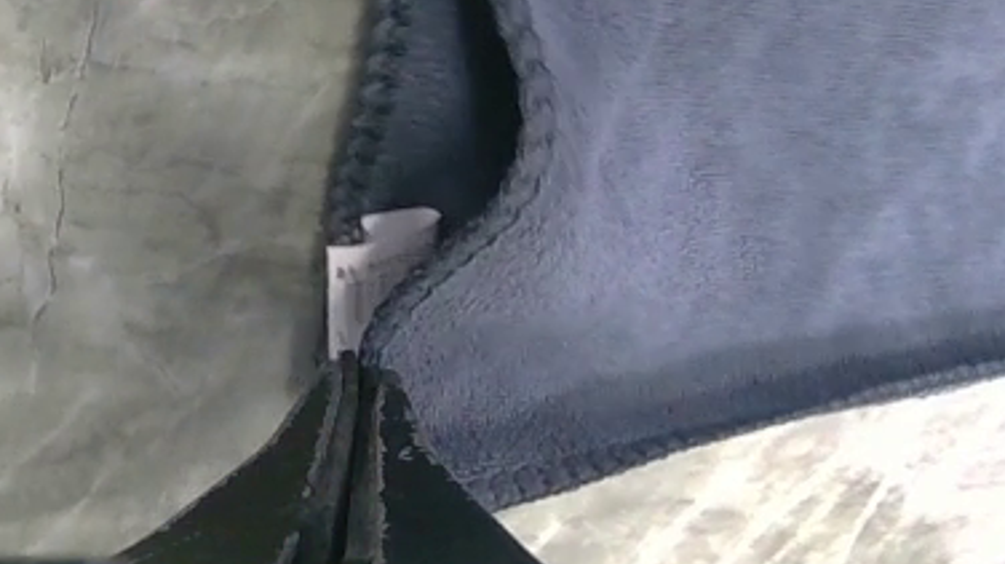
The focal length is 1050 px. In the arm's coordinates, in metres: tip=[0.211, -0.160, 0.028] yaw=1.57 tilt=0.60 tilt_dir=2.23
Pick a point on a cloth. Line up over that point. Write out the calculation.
Cloth: pixel (813, 68)
Going straight down, the gripper lands at: (318, 327)
Offset right in the image: about 0.094 m
Offset up in the image: about 0.028 m
Image right, in the arm's axes = (cos(yaw), sin(yaw)) = (cos(1.57), sin(1.57)) = (0.001, 1.000)
Image up, in the arm's axes = (-sin(yaw), cos(yaw)) = (-1.000, 0.001)
Move = offset right * image right + offset up * image up = 0.094 * (0.001, 1.000) + 0.028 * (-1.000, 0.001) = (-0.028, 0.094) m
New position = tip + move = (0.211, -0.160) + (-0.028, 0.094) = (0.183, -0.066) m
Length of the move = sqrt((-0.028)^2 + 0.094^2) = 0.098 m
Lined up before the move (within 0.02 m)? 0.098 >= 0.02, so no
